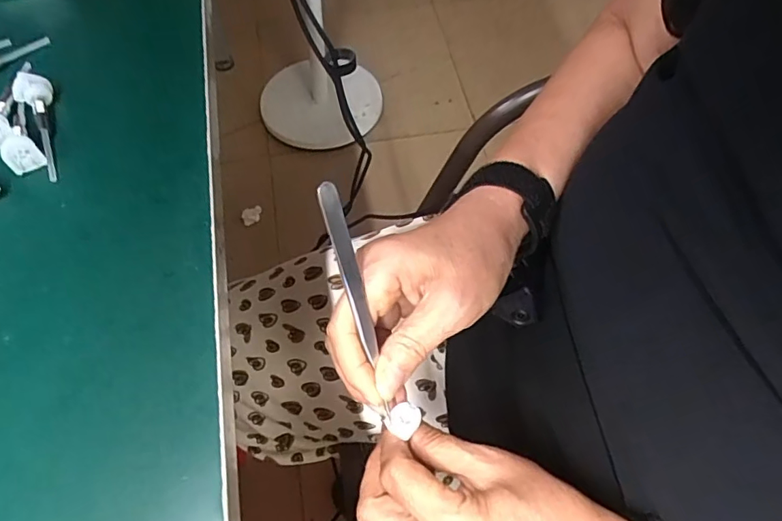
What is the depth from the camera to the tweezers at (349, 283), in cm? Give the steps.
Opposite edges: (324, 181), (374, 362)
Real size parallel to the image plane ≈ 9.3 cm
Size in the image = √((374 − 324)² + (362 − 181)²) = 188 px
Focal length ≈ 520 px
Depth = focal length × real size ÷ size in the image = 520 × 9.3 ÷ 188 = 25.7 cm
